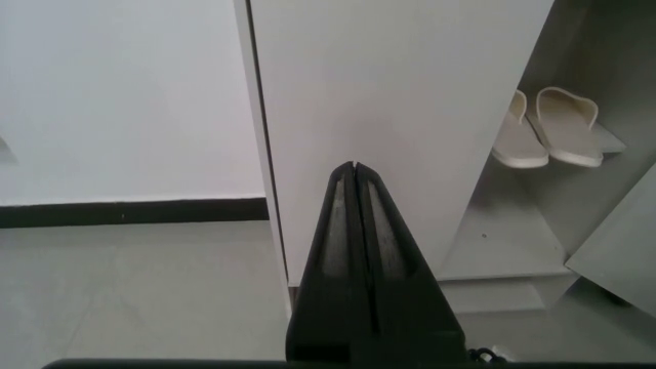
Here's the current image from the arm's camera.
the white slippers at (549,122) distance to camera	53.6 centimetres.
range delta the point at (24,267) minus the point at (93,66)	19.0 centimetres.
the point at (499,59) camera depth	33.7 centimetres.
camera depth of the point at (216,50)	61.2 centimetres.
measured depth of the point at (326,99)	35.3 centimetres.
estimated depth of the point at (589,185)	60.0 centimetres.
